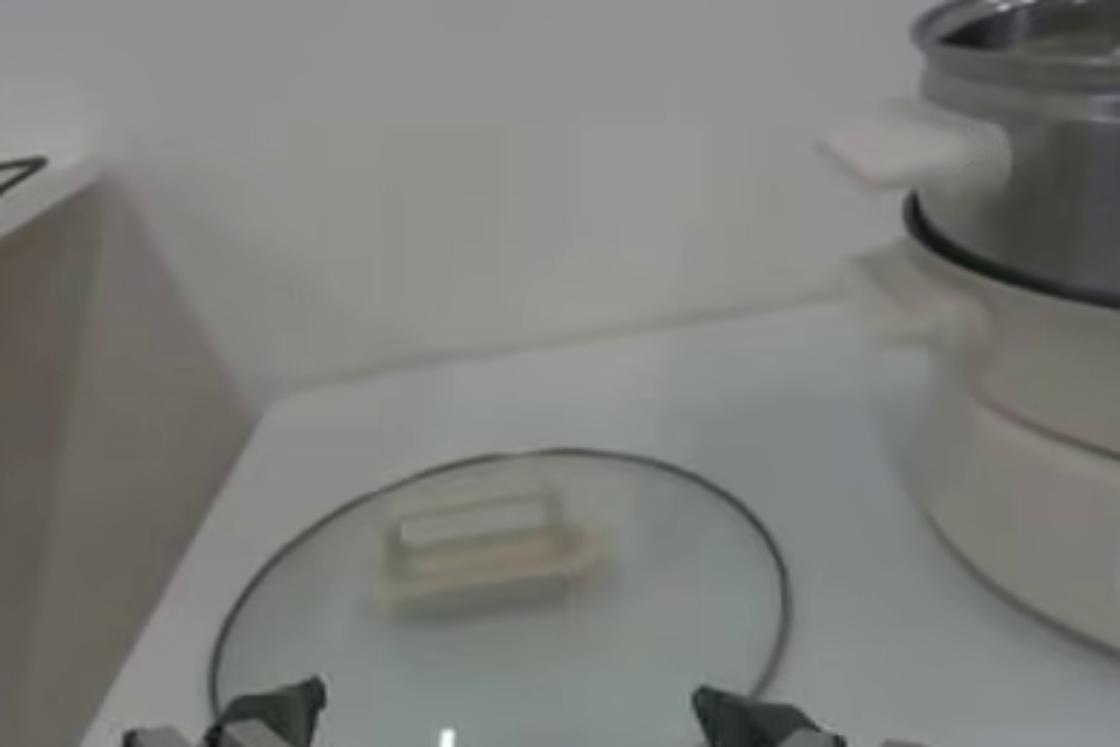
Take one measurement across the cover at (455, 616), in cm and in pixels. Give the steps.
Physical span ≈ 28.5 cm
Opposite edges: (229, 614), (786, 621)
Span in pixels = √((786 - 229)² + (621 - 614)²) = 557 px
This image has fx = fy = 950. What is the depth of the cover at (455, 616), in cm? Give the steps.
Depth = focal length × physical span / span in pixels = 950 × 28.5 / 557 = 48.6 cm
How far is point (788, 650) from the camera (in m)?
0.404
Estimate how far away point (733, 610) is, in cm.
42.9
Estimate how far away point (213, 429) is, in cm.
79.2
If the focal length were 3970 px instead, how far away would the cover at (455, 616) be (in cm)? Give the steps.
Depth = focal length × physical span / span in pixels = 3970 × 28.5 / 557 = 203.1 cm
